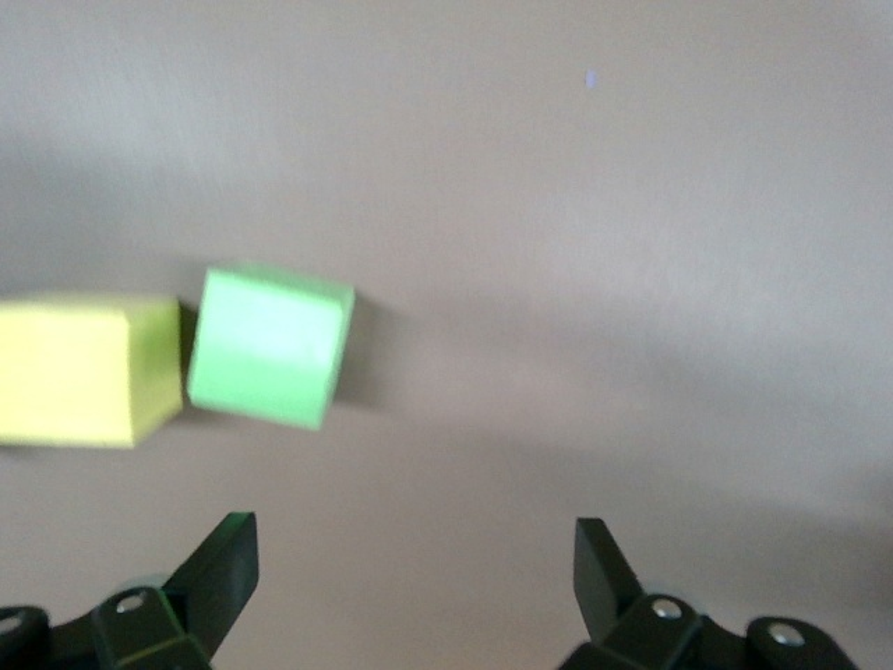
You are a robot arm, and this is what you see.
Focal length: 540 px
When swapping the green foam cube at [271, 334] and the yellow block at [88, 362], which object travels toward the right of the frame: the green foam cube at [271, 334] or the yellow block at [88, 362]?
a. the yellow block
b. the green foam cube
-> a
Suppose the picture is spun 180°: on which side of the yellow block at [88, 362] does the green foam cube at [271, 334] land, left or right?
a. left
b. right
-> a
